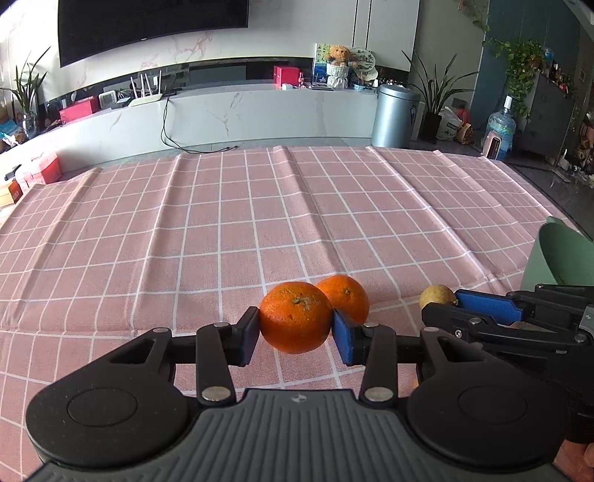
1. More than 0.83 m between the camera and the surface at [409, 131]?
yes
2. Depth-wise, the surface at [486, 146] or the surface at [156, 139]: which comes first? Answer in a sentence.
For the surface at [486, 146] versus the surface at [156, 139], closer to the camera is the surface at [156, 139].
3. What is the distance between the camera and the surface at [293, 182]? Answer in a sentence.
The range from the camera to the surface at [293, 182] is 0.37 m.
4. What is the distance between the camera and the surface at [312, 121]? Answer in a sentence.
The distance from the camera to the surface at [312, 121] is 1.55 m.
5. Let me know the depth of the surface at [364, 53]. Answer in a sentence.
The surface at [364, 53] is at a depth of 1.47 m.
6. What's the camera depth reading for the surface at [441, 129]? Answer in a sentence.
The camera sees the surface at [441, 129] at a depth of 1.83 m.
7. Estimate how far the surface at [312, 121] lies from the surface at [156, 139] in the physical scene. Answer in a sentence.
Between the surface at [156, 139] and the surface at [312, 121], the distance is 0.93 m.
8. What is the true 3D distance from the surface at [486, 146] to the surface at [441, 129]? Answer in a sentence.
The surface at [486, 146] and the surface at [441, 129] sit about 0.40 m from each other.
